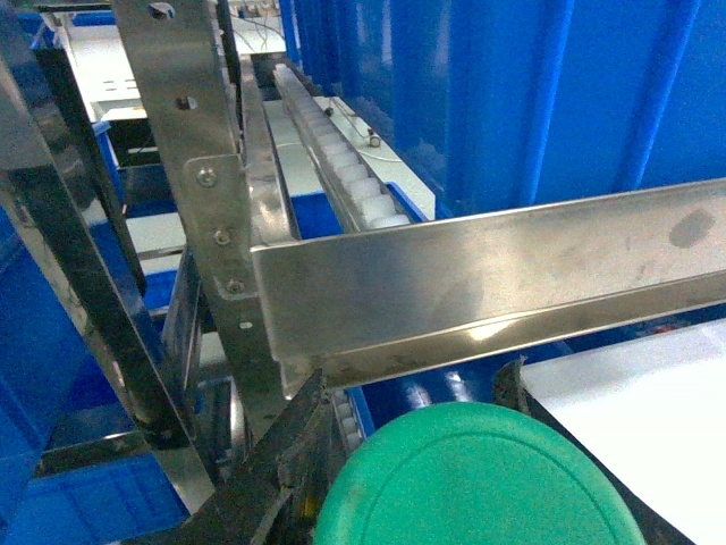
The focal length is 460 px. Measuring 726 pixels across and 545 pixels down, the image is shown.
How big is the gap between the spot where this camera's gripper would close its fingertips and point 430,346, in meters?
0.161

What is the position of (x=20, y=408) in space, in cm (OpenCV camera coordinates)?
(-26.8, 10.0, 34.9)

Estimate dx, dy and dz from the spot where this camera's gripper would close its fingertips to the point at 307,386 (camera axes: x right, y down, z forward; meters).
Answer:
(-0.021, -0.002, -0.014)

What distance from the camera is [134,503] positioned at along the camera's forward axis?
611mm

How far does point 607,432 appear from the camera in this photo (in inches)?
12.53

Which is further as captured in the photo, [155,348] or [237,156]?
[155,348]

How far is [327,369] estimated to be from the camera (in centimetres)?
25.1

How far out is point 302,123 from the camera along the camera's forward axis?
55.2 centimetres

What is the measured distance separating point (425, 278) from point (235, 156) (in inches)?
5.96

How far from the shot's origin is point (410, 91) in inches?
11.77

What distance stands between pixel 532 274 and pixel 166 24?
23.9 centimetres

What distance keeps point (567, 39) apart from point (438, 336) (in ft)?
0.520

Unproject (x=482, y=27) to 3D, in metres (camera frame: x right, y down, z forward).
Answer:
(0.050, -0.111, 0.199)

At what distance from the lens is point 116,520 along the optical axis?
0.643 m

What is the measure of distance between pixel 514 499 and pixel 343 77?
20.89 inches

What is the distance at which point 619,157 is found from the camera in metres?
0.244

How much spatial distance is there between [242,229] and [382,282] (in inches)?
5.67

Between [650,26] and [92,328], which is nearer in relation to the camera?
[650,26]

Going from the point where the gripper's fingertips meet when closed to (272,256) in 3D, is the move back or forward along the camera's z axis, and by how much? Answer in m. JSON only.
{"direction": "forward", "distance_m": 0.105}

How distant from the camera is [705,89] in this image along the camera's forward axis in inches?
9.07

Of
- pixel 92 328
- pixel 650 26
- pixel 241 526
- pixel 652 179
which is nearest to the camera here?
pixel 241 526

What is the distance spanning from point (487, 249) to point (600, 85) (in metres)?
0.095

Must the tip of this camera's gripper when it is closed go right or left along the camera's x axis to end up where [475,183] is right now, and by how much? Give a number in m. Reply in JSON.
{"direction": "right", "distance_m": 0.047}

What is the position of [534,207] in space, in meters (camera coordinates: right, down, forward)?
(0.082, -0.035, 0.223)

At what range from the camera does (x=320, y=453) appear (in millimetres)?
69

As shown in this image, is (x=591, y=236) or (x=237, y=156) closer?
(x=591, y=236)

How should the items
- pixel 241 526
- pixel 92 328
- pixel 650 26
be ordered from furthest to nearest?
pixel 92 328
pixel 650 26
pixel 241 526
